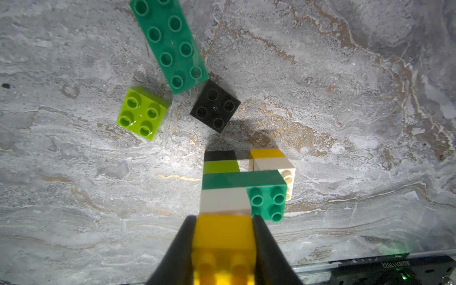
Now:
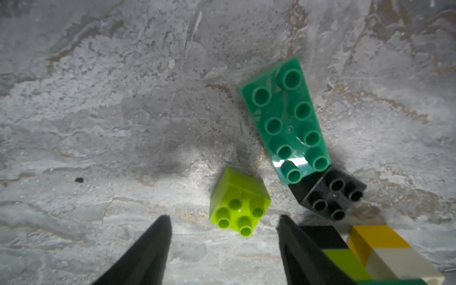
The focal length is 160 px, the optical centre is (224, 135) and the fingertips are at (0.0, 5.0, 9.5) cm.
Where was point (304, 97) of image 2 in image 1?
[174, 12]
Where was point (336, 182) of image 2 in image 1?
[211, 91]
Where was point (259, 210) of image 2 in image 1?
[153, 112]
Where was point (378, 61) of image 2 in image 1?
[251, 4]
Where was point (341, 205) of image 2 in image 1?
[219, 114]
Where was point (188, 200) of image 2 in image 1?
[108, 115]
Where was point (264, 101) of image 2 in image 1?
[143, 11]
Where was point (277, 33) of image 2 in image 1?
out of view
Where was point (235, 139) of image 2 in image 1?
[144, 60]
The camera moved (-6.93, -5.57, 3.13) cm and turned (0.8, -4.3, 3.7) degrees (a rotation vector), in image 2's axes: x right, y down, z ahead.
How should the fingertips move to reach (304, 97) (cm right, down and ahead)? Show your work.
In image 1: (174, 12)
Lens distortion: small
Without the rotation = (174, 12) rotated by (-0.8, 4.3, -3.7) degrees = (180, 21)
Disparity in x = 180 - 304 = -124 px
Pixels from centre = 180 - 224 = -44 px
Depth = (focal length × move right - pixels from centre × move ahead) / disparity = (160 × (-6.93) - (-44) × 3.13) / (-124) = (-1108.8 - (-137.72)) / (-124) = -971.08 / (-124) = 7.8 cm
Right of the camera ≈ 3.9 cm
Down from the camera ≈ -1.7 cm
Offset = (right, down, depth) - fingertips = (3.9, -1.7, 7.8) - (0.0, 5.0, 9.5) = (3.9, -6.7, -1.7) cm
Between the fingers? no
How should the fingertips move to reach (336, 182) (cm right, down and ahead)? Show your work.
In image 1: (211, 91)
Lens distortion: small
Without the rotation = (211, 91) rotated by (-0.8, 4.3, -3.7) degrees = (220, 94)
Disparity in x = 220 - 336 = -116 px
Pixels from centre = 220 - 224 = -4 px
Depth = (focal length × move right - pixels from centre × move ahead) / disparity = (160 × (-6.93) - (-4) × 3.13) / (-116) = (-1108.8 - (-12.52)) / (-116) = -1096.28 / (-116) = 9.5 cm
Right of the camera ≈ 6.7 cm
Down from the camera ≈ 2.6 cm
Offset = (right, down, depth) - fingertips = (6.7, 2.6, 9.5) - (0.0, 5.0, 9.5) = (6.7, -2.4, 0.0) cm
Between the fingers? no
